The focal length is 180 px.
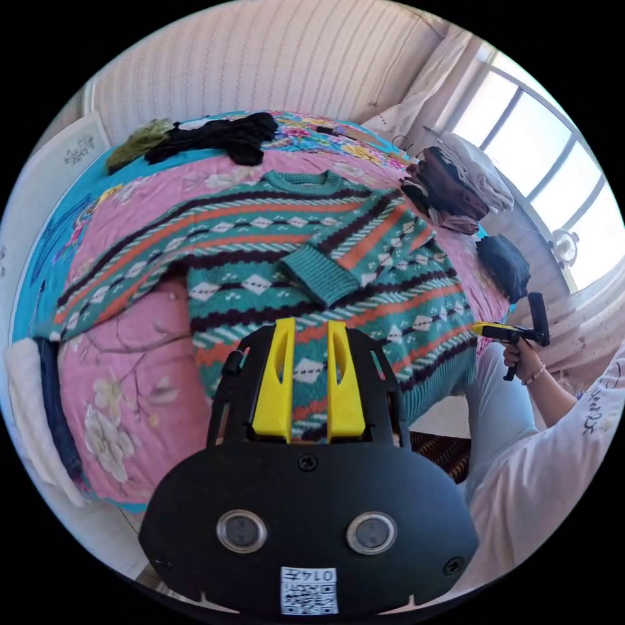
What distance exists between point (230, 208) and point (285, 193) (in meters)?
0.123

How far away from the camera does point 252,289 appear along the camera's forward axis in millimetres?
221

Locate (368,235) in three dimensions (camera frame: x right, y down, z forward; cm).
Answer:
(9.8, -15.3, 30.7)

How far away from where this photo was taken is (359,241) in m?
0.294

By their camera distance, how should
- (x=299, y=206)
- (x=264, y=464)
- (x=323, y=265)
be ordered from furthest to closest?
1. (x=299, y=206)
2. (x=323, y=265)
3. (x=264, y=464)

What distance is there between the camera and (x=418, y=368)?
240mm

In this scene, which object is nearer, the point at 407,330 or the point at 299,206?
the point at 407,330

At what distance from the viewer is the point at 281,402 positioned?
0.229 ft

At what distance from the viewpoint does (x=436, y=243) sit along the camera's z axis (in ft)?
1.160

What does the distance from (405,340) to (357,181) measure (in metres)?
0.463

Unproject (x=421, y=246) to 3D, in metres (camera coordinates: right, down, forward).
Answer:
(0.238, -0.162, 0.349)

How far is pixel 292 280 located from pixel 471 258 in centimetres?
60.6

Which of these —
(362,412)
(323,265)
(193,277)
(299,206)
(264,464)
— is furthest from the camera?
(299,206)

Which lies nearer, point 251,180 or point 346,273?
point 346,273

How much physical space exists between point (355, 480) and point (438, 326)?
1.015ft

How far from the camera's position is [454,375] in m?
0.282

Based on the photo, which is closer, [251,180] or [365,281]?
[365,281]

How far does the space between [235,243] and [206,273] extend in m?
0.065

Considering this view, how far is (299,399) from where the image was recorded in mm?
187

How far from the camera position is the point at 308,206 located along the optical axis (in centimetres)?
32.5

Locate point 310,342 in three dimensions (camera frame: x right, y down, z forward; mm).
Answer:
(-4, 27, 218)

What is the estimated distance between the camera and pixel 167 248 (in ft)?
0.691

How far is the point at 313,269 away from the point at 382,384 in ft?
0.663
